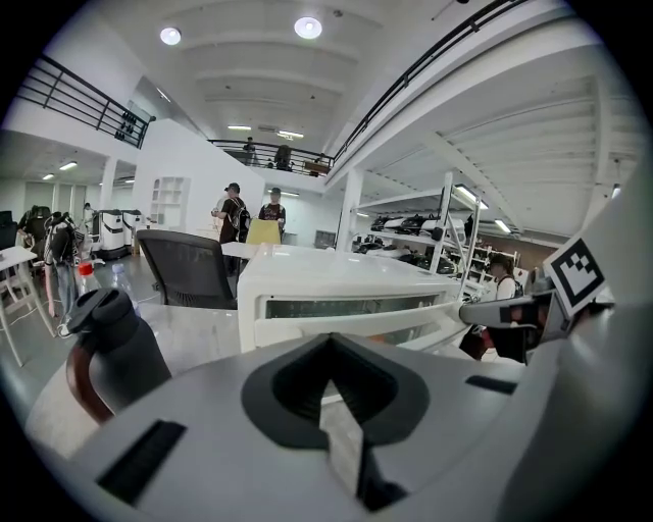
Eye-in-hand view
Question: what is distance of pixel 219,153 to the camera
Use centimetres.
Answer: 256.5 centimetres

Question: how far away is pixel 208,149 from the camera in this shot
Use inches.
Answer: 96.0 inches

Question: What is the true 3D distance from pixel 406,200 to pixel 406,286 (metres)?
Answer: 1.705 metres

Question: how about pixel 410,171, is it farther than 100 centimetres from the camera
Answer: Yes

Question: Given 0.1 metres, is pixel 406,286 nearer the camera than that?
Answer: No

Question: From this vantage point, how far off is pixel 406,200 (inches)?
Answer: 61.0 inches

